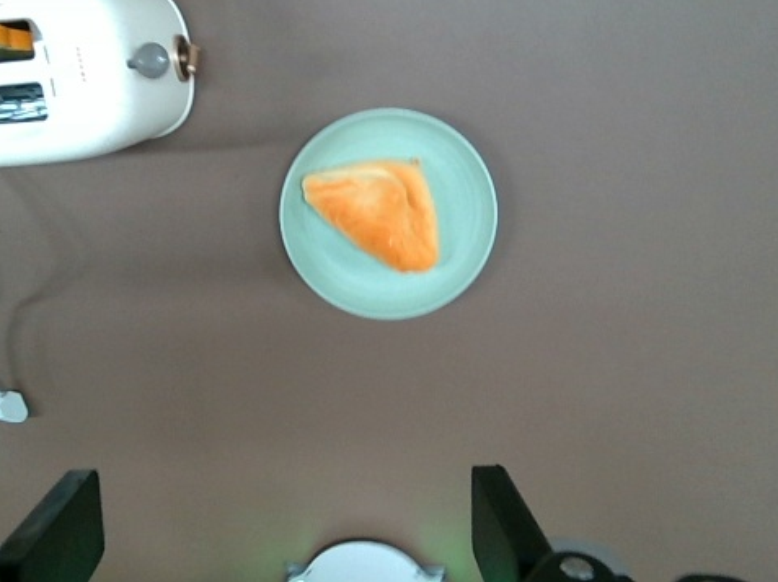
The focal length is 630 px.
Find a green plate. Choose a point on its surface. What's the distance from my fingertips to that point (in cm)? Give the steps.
Where the fingertips would meet: pixel (292, 461), depth ≈ 15.5 cm
Green plate: pixel (344, 276), depth ≈ 61.8 cm
Forward = object depth - fingertip depth = 61.8 - 15.5 = 46.3 cm
Right of the fingertips ≈ 2.2 cm
Down from the fingertips ≈ -2.3 cm
Distance = √(forward² + right² + down²) = √(46.3² + 2.2² + (-2.3)²) = 46.4 cm
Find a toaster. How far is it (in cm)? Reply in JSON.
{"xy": [101, 85], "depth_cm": 42.6}
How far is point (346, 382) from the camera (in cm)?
66.7
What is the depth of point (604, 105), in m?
0.555
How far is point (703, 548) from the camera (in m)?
0.692
